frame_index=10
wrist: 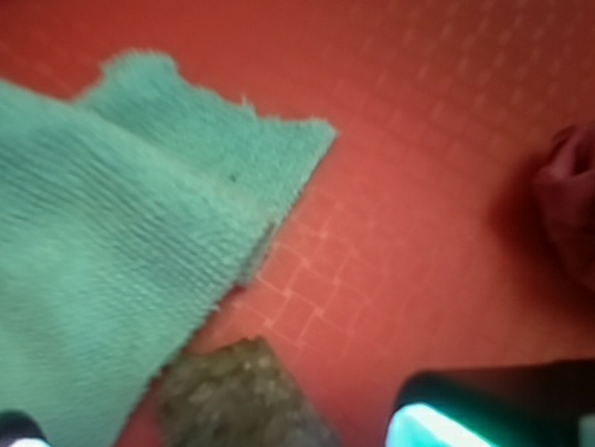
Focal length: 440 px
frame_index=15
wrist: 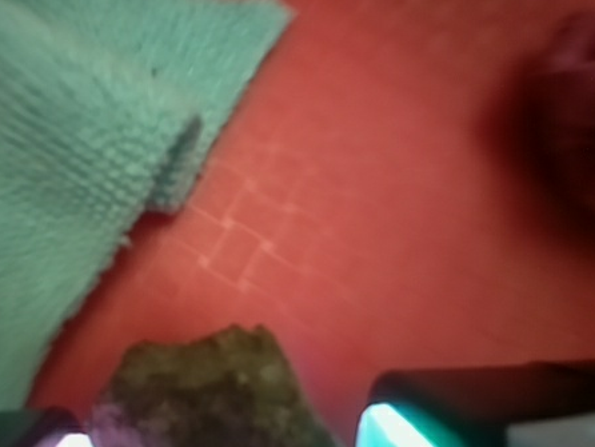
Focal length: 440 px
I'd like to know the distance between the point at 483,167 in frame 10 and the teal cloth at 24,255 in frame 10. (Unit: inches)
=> About 6 inches
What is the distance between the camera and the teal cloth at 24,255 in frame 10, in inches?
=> About 5 inches
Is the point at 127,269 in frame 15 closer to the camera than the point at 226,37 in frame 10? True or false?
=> True
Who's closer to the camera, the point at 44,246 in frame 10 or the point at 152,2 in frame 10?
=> The point at 44,246 in frame 10
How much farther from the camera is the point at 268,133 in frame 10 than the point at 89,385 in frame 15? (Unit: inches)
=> 2 inches
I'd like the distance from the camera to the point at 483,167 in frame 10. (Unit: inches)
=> About 6 inches
